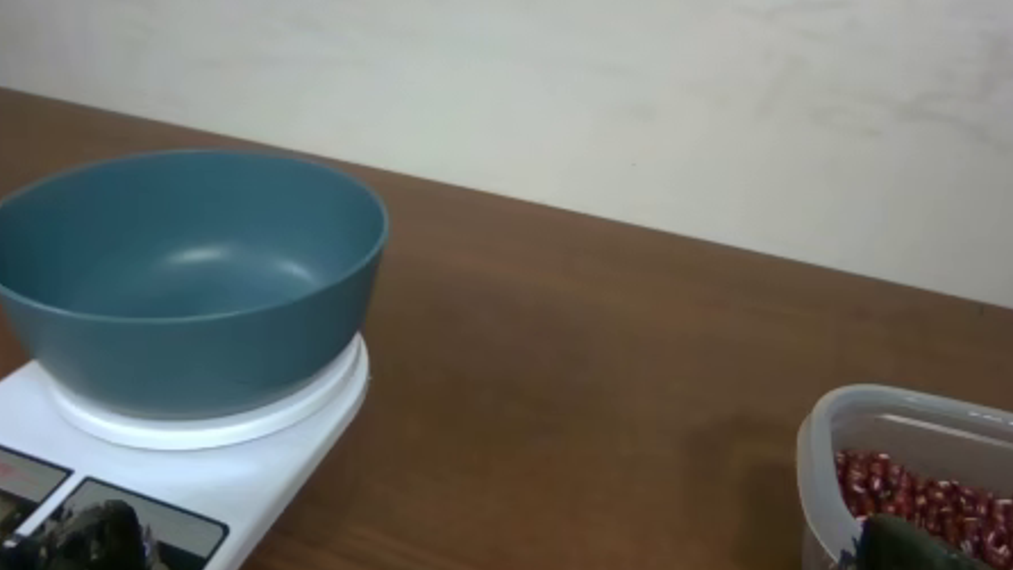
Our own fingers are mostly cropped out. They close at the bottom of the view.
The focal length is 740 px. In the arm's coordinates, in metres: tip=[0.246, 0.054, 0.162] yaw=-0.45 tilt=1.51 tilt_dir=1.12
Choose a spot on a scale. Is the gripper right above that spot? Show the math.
Scale: pixel (28, 455)
Going straight down, the gripper lands: below the picture
Gap right in the picture ≈ -0.186 m
Gap up in the picture ≈ 0.164 m
Picture right, in the arm's axes = (cos(yaw), sin(yaw)) = (cos(-0.45), sin(-0.45)) = (0.900, -0.435)
Picture up, in the arm's axes = (-sin(yaw), cos(yaw)) = (0.435, 0.900)
Move = gap right × picture right + gap up × picture up = -0.186 × (0.900, -0.435) + 0.164 × (0.435, 0.900) = (-0.096, 0.229) m
Goal = tip + move = (0.246, 0.054) + (-0.096, 0.229) = (0.150, 0.283) m
Length of the move = √((-0.096)² + 0.229²) = 0.248 m
Lined up (within 0.02 m)? 0.248 ≥ 0.02, so no
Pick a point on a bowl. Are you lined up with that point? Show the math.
Bowl: pixel (176, 264)
Going straight down, the gripper lands: below the picture
Gap right in the picture ≈ -0.168 m
Gap up in the picture ≈ 0.281 m
Picture right, in the arm's axes = (cos(yaw), sin(yaw)) = (cos(-0.45), sin(-0.45)) = (0.900, -0.435)
Picture up, in the arm's axes = (-sin(yaw), cos(yaw)) = (0.435, 0.900)
Move = gap right × picture right + gap up × picture up = -0.168 × (0.900, -0.435) + 0.281 × (0.435, 0.900) = (-0.029, 0.326) m
Goal = tip + move = (0.246, 0.054) + (-0.029, 0.326) = (0.217, 0.380) m
Length of the move = √((-0.029)² + 0.326²) = 0.327 m
Lined up (within 0.02 m)? 0.327 ≥ 0.02, so no
